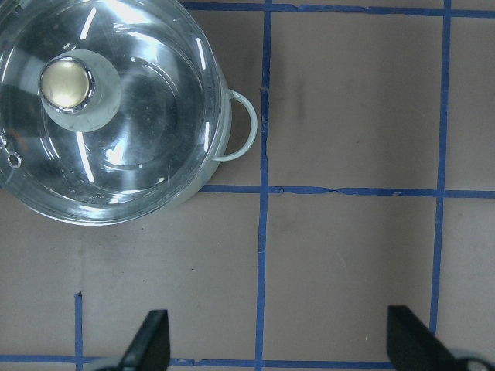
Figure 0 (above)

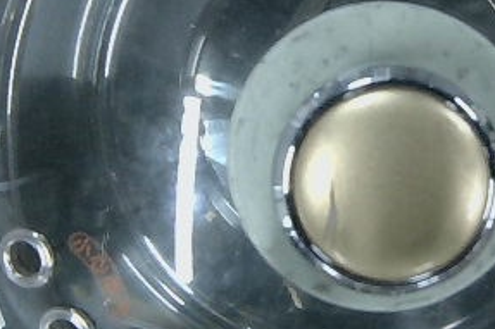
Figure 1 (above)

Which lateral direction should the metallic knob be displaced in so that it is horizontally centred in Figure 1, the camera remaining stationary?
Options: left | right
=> left
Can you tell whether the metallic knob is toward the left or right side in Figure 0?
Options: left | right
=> left
